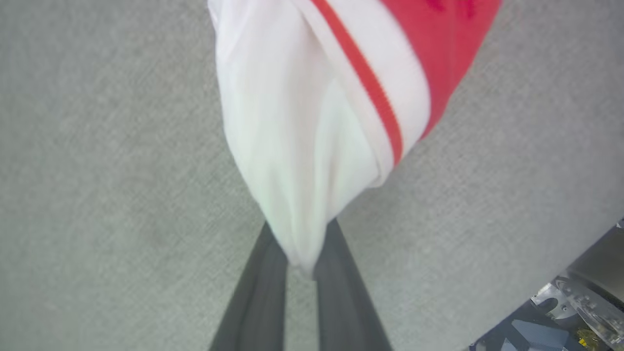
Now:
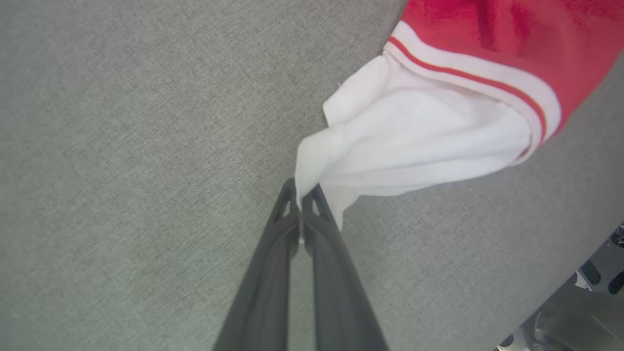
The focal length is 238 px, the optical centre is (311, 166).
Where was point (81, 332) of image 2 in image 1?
[118, 317]
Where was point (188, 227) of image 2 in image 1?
[206, 209]
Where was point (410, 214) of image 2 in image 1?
[453, 173]
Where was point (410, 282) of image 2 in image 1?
[451, 245]
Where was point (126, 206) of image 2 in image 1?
[135, 192]
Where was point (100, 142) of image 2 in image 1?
[90, 123]
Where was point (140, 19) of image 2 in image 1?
out of view
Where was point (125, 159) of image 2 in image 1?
[122, 140]
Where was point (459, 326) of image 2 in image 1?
[500, 283]
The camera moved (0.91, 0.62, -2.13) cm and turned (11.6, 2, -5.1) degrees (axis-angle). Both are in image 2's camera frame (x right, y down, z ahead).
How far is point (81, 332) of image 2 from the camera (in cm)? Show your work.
In image 1: (118, 317)
Lens distortion: too large to triangulate
Depth: about 14.1 cm
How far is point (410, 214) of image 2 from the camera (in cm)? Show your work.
In image 1: (453, 173)
Lens distortion: small
With the camera's turn undone = (453, 173) rotated by (-11.6, -2, 5.1) degrees = (443, 234)
Parallax in x = 443 - 410 = 33 px
Pixels from centre = 443 - 311 = 132 px
Depth = (focal length * move right - pixels from centre * move ahead) / parallax = (238 * 0.91 - 132 * (-2.13)) / 33 = (216.58 - (-281.16)) / 33 = 497.74 / 33 = 15.1 cm
